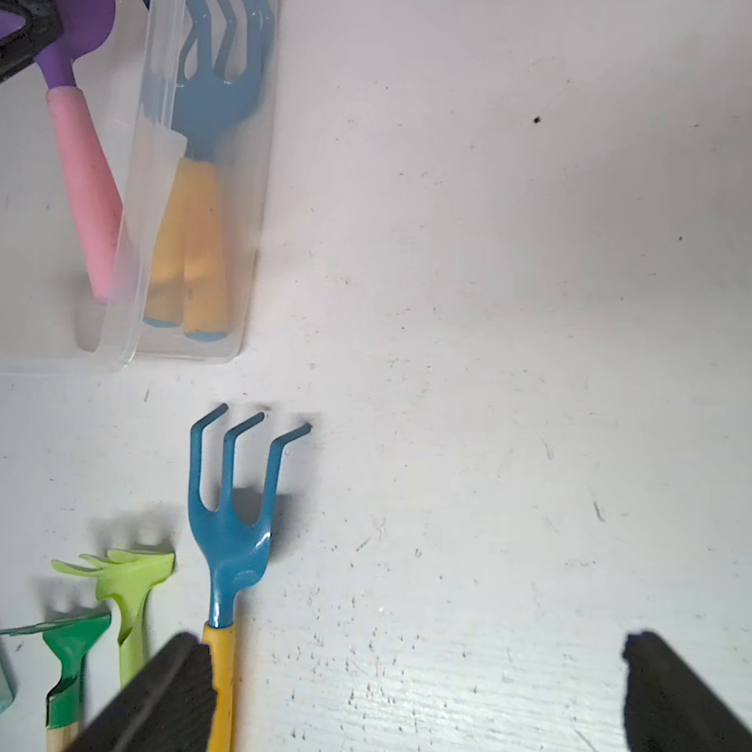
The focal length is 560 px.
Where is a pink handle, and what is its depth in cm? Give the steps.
Location: (92, 191)
Edge pixels: (66, 87), (113, 272)
Size in the image = sqrt((113 - 66)^2 + (272 - 87)^2) = 191 px
Real size ≈ 9.1 cm
Distance from the camera = focal length * real size / size in the image = 560 * 9.1 / 191 = 26.7 cm
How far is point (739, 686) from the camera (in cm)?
21.6
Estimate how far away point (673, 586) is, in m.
0.23
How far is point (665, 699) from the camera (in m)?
0.08
